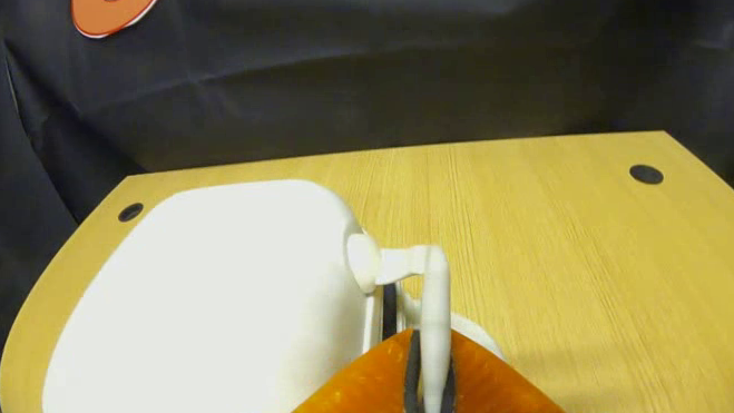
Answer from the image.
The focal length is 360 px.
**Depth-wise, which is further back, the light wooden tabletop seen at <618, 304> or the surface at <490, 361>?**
The light wooden tabletop seen at <618, 304>.

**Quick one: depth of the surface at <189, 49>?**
47 centimetres from the camera.

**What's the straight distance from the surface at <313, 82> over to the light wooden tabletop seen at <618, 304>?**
It's about 50 centimetres.

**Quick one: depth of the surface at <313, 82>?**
Depth: 49 centimetres.

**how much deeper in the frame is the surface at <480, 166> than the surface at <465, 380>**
Depth difference is 37 centimetres.

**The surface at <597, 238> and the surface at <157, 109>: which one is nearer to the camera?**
the surface at <597, 238>

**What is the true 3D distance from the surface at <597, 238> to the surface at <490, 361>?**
Estimated: 30 centimetres.

